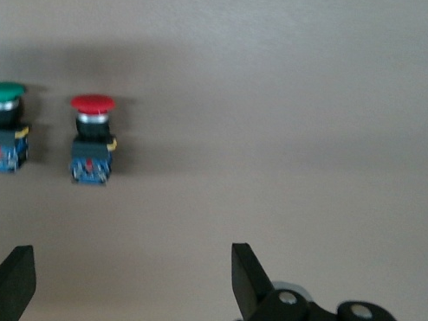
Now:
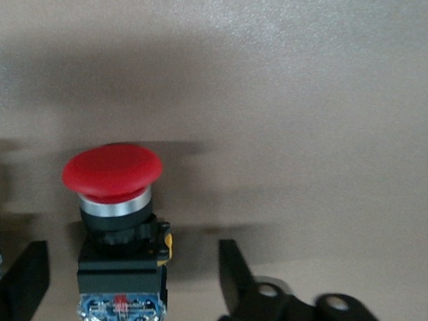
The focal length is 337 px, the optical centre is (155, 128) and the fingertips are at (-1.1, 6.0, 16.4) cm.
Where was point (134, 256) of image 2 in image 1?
[97, 142]
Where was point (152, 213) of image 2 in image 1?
[108, 127]
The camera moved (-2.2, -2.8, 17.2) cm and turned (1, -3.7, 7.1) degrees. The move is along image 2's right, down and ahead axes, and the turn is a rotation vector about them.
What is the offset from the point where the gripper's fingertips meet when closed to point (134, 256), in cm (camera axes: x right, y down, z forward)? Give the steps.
Same point in image 1: (97, 142)
Lens distortion: small
With the camera's turn undone = (97, 142) rotated by (-1, 3.7, -7.1) degrees = (122, 153)
Disparity in y = 153 - 256 = -103 px
Pixels from centre = 153 - 128 = 25 px
Depth = (focal length * move down - pixels from centre * move ahead) / disparity = (337 * (-2.8) - 25 * 17.2) / (-103) = (-943.6 - 430) / (-103) = -1373.6 / (-103) = 13.3 cm
Right of the camera = (x - centre x) * depth / focal length = (134 - 155) * 13.3 / 337 = -0.8 cm
Down from the camera = (y - centre y) * depth / focal length = (256 - 128) * 13.3 / 337 = 5.1 cm
Offset = (right, down, depth) - fingertips = (-0.8, 5.1, 13.3) - (-1.1, 6.0, 16.4) = (0.3, -0.9, -3.1) cm
Between the fingers? maybe
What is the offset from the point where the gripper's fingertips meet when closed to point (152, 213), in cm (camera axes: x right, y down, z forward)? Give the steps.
Same point in image 1: (108, 127)
Lens distortion: small
With the camera's turn undone = (108, 127) rotated by (-1, 3.7, -7.1) degrees = (131, 137)
Disparity in y = 137 - 213 = -76 px
Pixels from centre = 137 - 128 = 9 px
Depth = (focal length * move down - pixels from centre * move ahead) / disparity = (337 * (-2.8) - 9 * 17.2) / (-76) = (-943.6 - 154.8) / (-76) = -1098.4 / (-76) = 14.5 cm
Right of the camera = (x - centre x) * depth / focal length = (152 - 155) * 14.5 / 337 = -0.1 cm
Down from the camera = (y - centre y) * depth / focal length = (213 - 128) * 14.5 / 337 = 3.7 cm
Offset = (right, down, depth) - fingertips = (-0.1, 3.7, 14.5) - (-1.1, 6.0, 16.4) = (1.0, -2.3, -1.9) cm
Between the fingers? no
